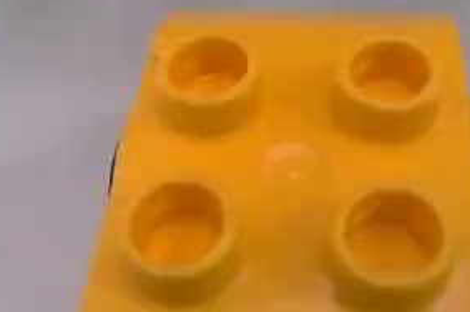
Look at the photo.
Find the distance between the bare studs and the camera. Answer in cm. Round it. Just the number.
Answer:
7
